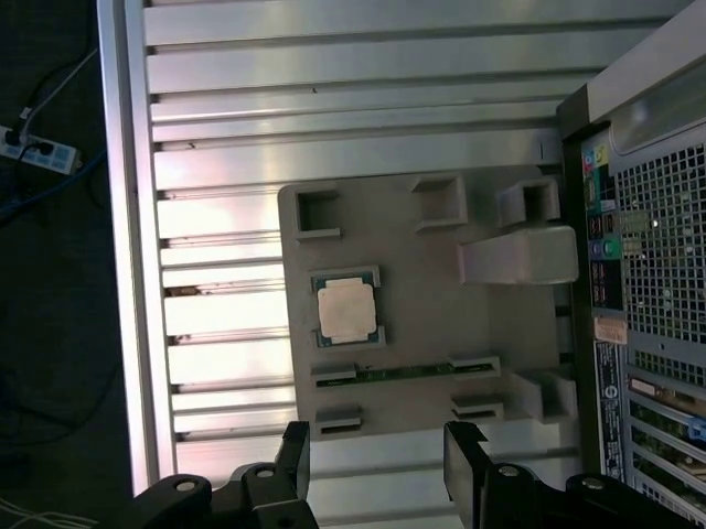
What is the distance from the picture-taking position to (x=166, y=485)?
0.327 ft

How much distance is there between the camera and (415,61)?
1.181ft

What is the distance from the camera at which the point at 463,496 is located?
0.120 metres

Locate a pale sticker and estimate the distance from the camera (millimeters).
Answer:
[606,328], 330 millimeters

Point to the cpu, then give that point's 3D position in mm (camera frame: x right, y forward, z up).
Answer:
(348,308), at (-2, 337, -29)

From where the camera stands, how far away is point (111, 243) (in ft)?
3.775

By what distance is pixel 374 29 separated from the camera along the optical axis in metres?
0.359

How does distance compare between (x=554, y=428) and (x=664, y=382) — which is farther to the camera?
(x=554, y=428)

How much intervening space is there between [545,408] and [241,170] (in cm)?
30.2

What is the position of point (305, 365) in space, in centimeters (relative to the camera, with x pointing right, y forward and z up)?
(-3.7, 35.0, -7.6)

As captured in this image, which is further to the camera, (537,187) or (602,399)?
(602,399)

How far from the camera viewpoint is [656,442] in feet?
1.011

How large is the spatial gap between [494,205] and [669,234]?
0.124 m

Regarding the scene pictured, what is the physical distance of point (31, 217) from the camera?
44.94 inches

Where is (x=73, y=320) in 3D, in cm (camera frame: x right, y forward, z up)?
(-73.7, 114.8, -13.1)

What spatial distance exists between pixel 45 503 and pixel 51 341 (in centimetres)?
44.2

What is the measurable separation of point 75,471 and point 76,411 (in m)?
0.163

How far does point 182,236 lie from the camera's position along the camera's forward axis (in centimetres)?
35.6

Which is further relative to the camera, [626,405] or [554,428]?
[554,428]
